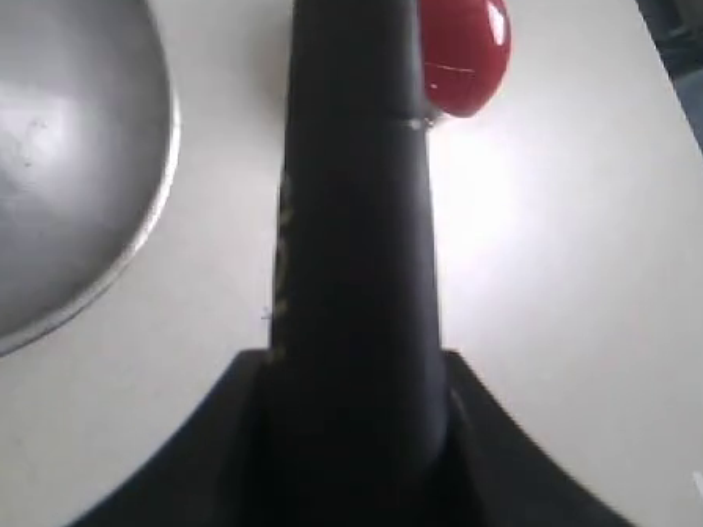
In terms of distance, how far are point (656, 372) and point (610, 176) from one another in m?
0.160

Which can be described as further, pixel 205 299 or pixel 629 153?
pixel 629 153

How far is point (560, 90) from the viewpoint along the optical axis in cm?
61.4

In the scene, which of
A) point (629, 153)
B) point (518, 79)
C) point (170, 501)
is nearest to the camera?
point (170, 501)

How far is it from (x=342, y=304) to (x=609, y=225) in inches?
21.87

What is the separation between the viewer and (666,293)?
26.09 inches

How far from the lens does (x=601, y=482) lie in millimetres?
480

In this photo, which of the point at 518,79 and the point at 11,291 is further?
the point at 518,79

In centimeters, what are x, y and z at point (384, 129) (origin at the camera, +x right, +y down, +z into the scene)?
(0.4, -1.8, 10.2)

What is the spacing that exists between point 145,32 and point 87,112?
39mm

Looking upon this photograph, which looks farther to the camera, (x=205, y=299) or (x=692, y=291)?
(x=692, y=291)

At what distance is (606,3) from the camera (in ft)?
2.565

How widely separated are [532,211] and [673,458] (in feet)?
0.703

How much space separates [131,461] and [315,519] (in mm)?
176

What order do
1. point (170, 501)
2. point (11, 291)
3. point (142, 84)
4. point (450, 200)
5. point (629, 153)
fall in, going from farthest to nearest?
point (629, 153) → point (450, 200) → point (142, 84) → point (11, 291) → point (170, 501)

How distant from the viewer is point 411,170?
10.2 cm

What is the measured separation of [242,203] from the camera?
312 mm

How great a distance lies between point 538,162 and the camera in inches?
21.31

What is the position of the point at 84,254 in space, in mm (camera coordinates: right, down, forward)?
(-82, -3, 238)

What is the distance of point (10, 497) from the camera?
21.5 centimetres

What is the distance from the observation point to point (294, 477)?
0.290 ft

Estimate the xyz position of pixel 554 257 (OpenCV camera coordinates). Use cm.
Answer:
(13.5, -0.5, 51.9)

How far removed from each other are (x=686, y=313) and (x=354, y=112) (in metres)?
0.659
